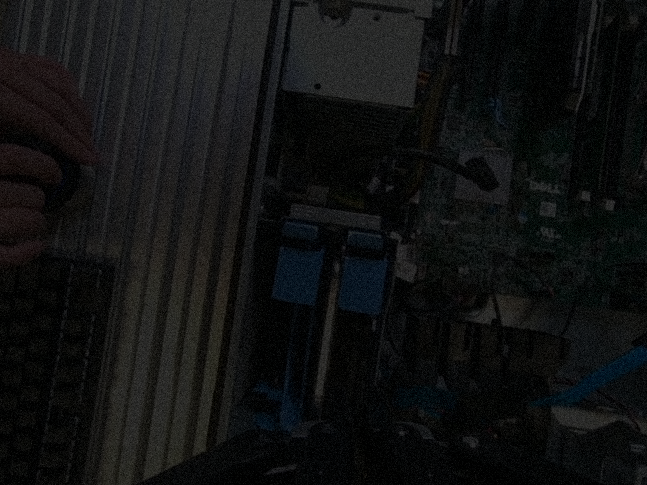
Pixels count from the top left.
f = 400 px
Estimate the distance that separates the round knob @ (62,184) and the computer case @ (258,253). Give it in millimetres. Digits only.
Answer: 232
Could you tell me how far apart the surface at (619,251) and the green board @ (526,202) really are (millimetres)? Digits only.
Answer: 89
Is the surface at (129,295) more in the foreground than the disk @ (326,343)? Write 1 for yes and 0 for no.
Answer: 0
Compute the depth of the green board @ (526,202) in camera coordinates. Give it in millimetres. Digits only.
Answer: 332
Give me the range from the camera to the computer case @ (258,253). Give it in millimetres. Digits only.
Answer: 199
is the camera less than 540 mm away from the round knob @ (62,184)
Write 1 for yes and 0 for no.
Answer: 1
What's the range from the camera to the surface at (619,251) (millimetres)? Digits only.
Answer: 331
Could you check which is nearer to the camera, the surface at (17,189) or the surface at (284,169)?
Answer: surface at (284,169)
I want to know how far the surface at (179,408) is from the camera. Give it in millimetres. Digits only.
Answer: 354
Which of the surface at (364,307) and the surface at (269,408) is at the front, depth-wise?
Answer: surface at (364,307)
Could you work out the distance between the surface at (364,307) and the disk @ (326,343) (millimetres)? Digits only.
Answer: 27
